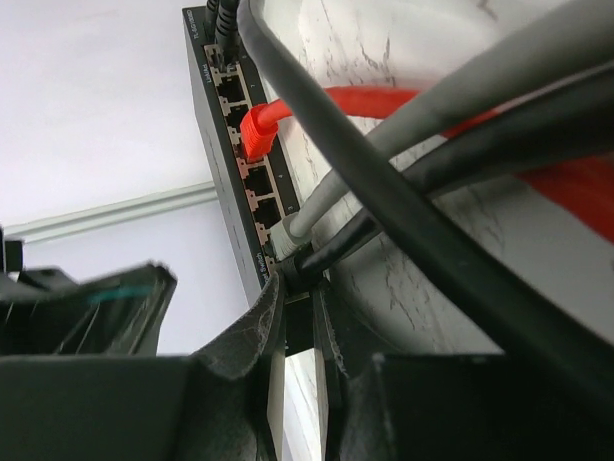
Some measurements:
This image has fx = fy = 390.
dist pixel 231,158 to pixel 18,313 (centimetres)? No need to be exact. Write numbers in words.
Thirteen centimetres
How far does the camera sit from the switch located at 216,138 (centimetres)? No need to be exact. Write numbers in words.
Nineteen centimetres
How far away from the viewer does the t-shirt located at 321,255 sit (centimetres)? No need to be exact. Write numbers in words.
No t-shirt in view
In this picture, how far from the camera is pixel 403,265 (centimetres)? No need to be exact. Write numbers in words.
Ten centimetres
